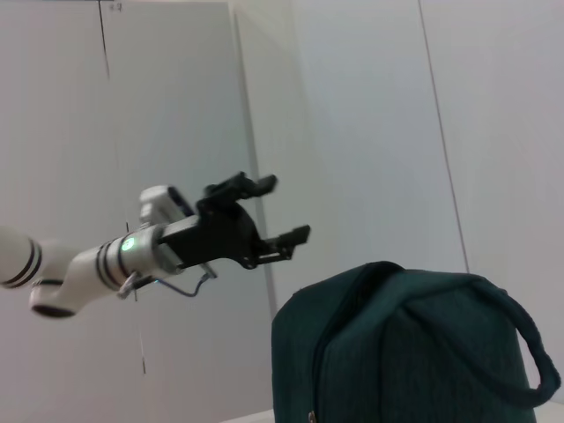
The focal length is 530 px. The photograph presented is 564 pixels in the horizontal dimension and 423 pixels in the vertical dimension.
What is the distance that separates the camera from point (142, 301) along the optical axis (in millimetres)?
1409

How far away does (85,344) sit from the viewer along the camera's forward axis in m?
1.383

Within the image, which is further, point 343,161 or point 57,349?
point 57,349

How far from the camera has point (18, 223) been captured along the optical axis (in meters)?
1.345

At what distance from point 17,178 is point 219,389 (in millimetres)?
759

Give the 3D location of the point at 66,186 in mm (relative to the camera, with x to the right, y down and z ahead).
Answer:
(-564, -69, 1370)

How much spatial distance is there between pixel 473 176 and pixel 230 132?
0.847 metres

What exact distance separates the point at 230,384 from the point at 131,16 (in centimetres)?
102.6

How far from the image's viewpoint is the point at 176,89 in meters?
1.438

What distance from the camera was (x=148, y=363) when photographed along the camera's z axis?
4.639 ft

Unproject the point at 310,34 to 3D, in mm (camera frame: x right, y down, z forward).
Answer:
(45, -355, 1066)

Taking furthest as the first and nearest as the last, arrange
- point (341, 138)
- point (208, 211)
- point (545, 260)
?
1. point (341, 138)
2. point (545, 260)
3. point (208, 211)

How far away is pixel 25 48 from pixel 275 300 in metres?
0.908

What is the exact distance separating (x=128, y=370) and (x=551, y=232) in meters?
1.127

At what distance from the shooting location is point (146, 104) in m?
1.420

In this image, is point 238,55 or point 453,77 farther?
point 238,55

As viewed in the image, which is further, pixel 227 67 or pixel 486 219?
pixel 227 67

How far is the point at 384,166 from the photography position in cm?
90.3

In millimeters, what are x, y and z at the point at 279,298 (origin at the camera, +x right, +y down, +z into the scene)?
(-21, 219, 1373)

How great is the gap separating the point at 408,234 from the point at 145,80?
0.886 metres

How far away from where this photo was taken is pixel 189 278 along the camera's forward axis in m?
1.438

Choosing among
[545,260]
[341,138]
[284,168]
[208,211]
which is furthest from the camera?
[284,168]

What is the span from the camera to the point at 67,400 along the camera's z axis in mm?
1373
